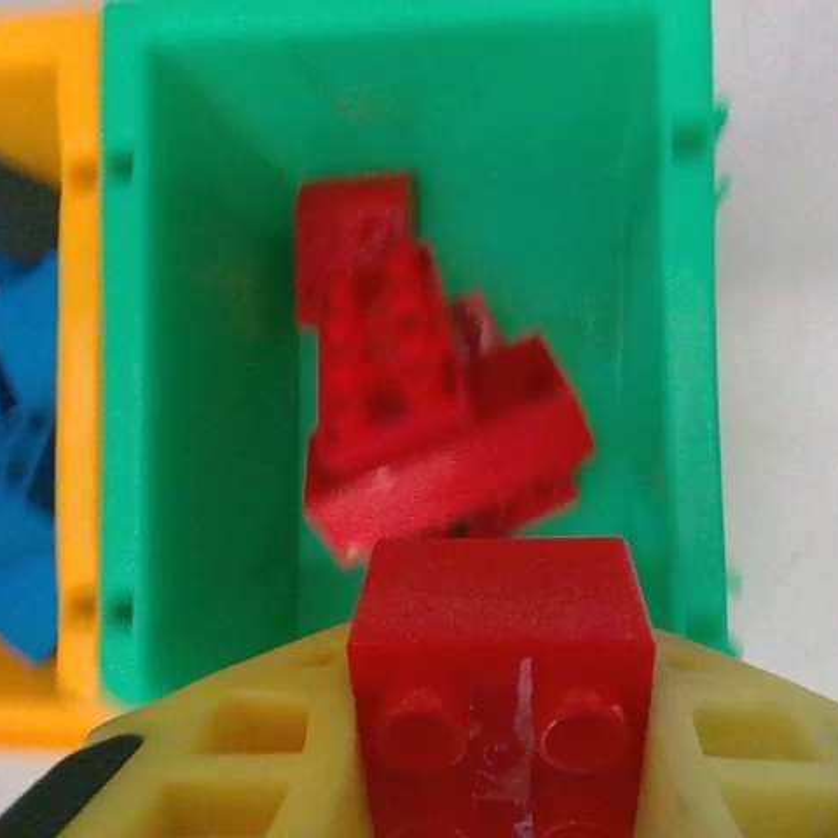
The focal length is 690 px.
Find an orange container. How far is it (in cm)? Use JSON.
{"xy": [18, 77], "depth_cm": 14.7}
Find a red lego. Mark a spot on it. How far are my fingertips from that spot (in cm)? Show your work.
Where the fingertips would meet: pixel (504, 664), depth ≈ 9.4 cm
Red lego: pixel (500, 653), depth ≈ 6.9 cm
Ahead = object depth - fingertip depth = 6.9 - 9.4 = -2.5 cm
Right of the fingertips ≈ -0.1 cm
Down from the fingertips ≈ -1.0 cm
Distance = sqrt(ahead^2 + right^2 + down^2) = sqrt((-2.5)^2 + (-0.1)^2 + (-1.0)^2) = 2.7 cm
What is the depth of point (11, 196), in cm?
18.9
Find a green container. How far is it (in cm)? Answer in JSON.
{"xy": [554, 123], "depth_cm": 17.1}
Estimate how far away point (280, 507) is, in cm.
19.7
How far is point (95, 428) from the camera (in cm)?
13.7
